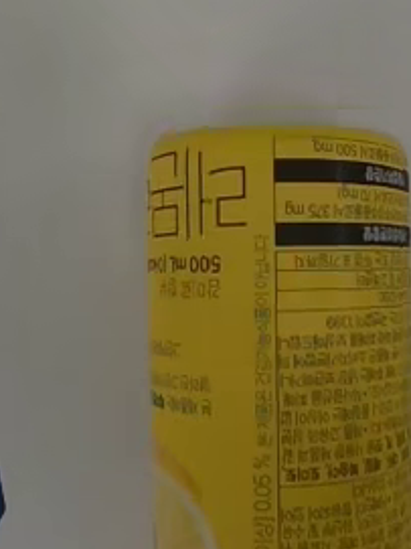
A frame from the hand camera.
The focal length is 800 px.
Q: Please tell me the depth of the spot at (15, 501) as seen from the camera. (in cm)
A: 23.7
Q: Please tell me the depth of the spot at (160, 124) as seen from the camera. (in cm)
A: 23.3
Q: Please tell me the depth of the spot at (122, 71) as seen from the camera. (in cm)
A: 23.5
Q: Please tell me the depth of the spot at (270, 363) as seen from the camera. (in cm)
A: 16.6
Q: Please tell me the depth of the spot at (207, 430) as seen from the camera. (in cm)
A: 17.2
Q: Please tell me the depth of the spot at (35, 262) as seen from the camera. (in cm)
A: 23.7
